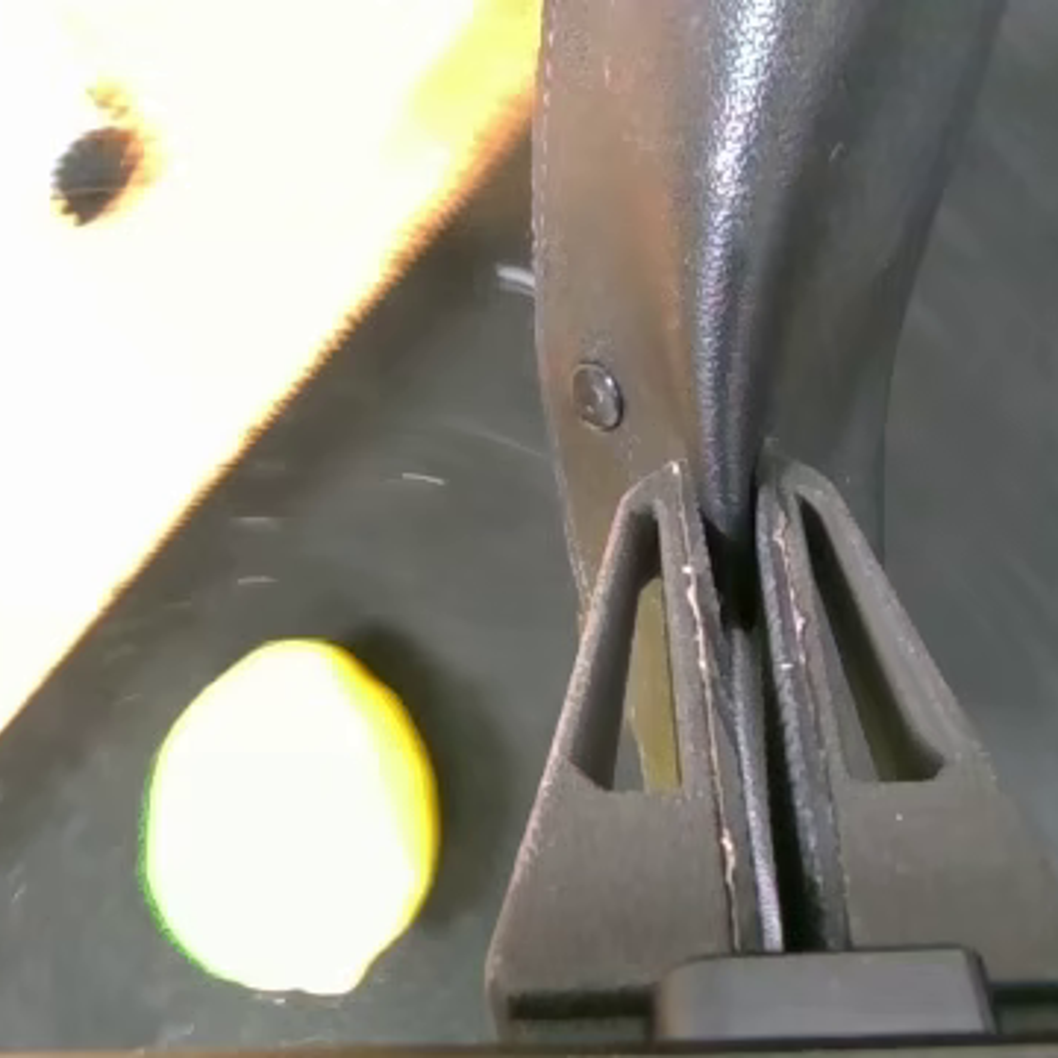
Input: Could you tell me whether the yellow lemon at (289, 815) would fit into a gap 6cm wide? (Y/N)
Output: N.
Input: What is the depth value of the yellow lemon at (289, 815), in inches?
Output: 9.0in.
